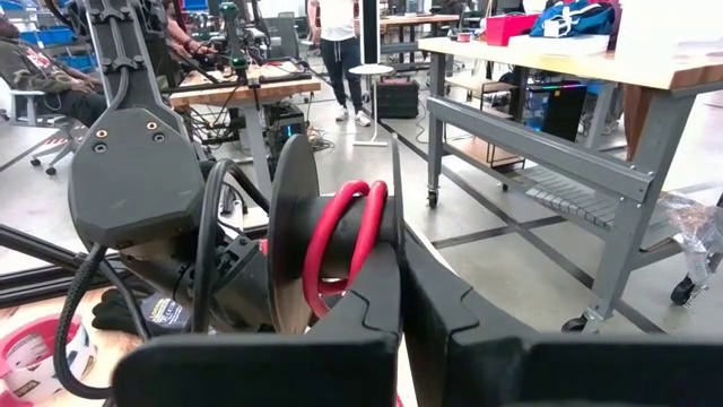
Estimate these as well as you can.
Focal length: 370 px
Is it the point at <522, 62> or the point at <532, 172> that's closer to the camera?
the point at <522, 62>

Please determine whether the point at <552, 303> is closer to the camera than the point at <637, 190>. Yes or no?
no

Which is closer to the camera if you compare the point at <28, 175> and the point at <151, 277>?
the point at <151, 277>

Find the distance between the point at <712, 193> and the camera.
about 2.31 meters

